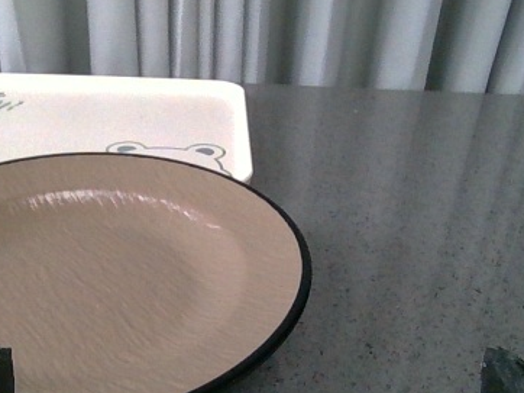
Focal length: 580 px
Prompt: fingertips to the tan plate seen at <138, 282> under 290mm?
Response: yes

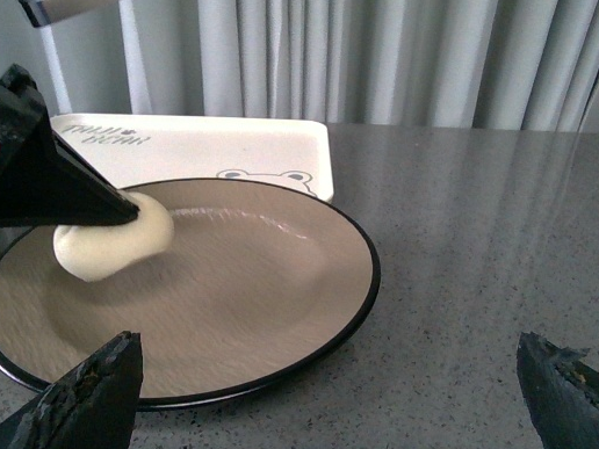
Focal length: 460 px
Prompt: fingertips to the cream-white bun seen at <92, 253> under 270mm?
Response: yes

